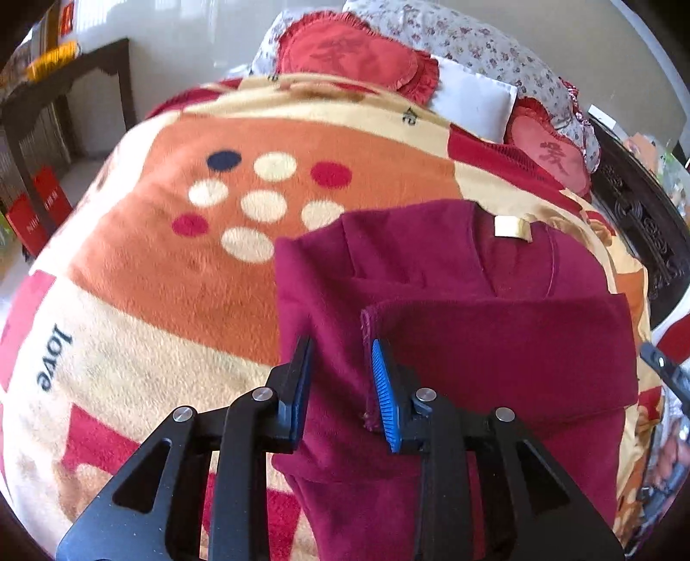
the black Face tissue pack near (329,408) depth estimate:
Not found
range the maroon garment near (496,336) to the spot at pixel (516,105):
88.2 cm
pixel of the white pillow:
(469,103)
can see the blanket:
Y
